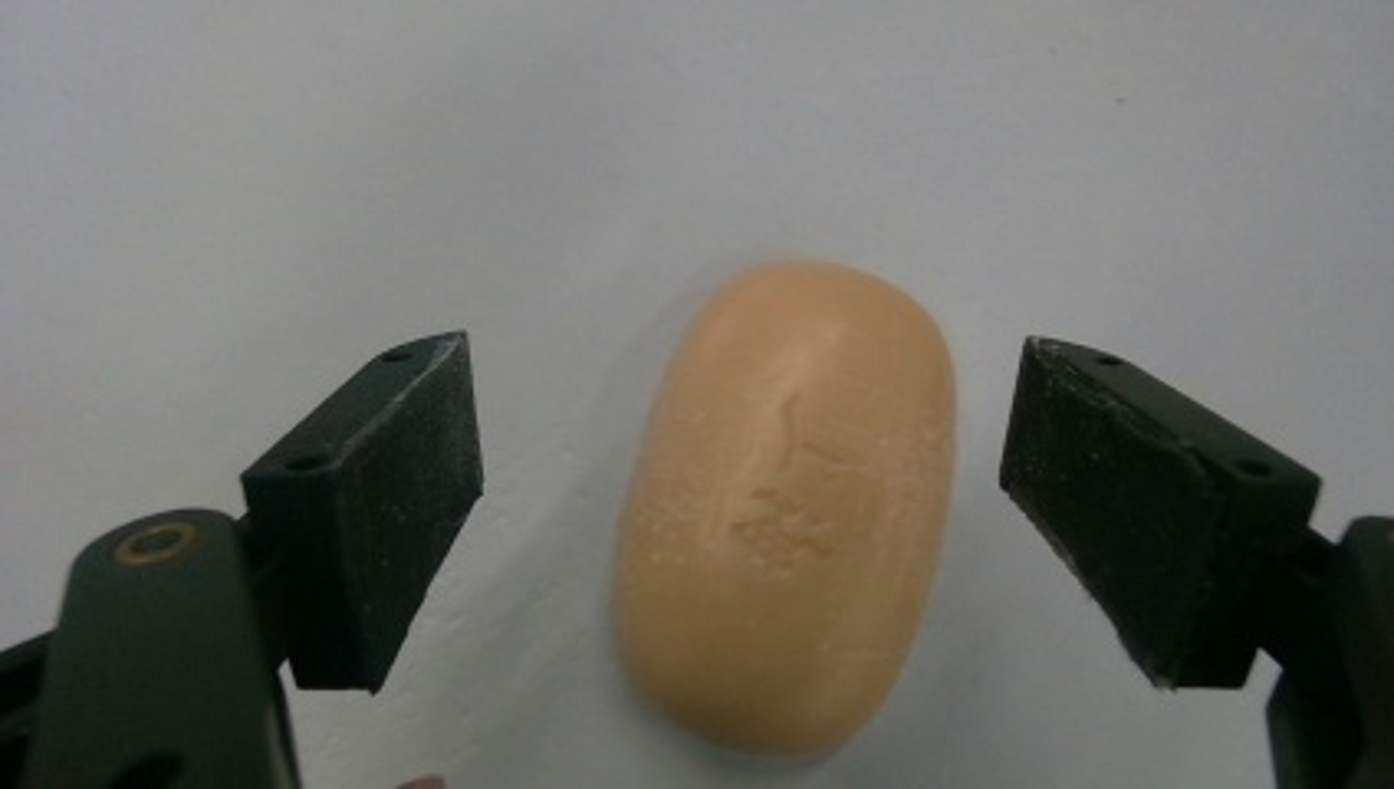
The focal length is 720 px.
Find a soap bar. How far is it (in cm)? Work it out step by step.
Position in the image: (787, 507)
Opposite edges: (727, 746), (847, 267)
Apparent span = √((847 − 727)² + (746 − 267)²) = 494 px
Actual span ≈ 9.1 cm
Depth = focal length × actual span ÷ apparent span = 720 × 9.1 ÷ 494 = 13.3 cm
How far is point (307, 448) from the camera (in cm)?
7.2
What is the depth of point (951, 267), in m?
0.16
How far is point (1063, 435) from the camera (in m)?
0.09
